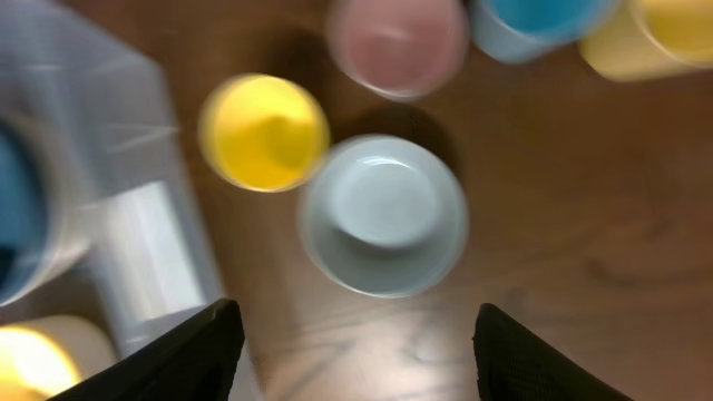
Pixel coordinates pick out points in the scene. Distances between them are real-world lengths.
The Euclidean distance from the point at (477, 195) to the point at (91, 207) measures 35 centimetres.
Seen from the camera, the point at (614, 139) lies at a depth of 29 centimetres.
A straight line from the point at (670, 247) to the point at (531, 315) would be 12 centimetres long.
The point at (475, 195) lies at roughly 30 centimetres from the camera.
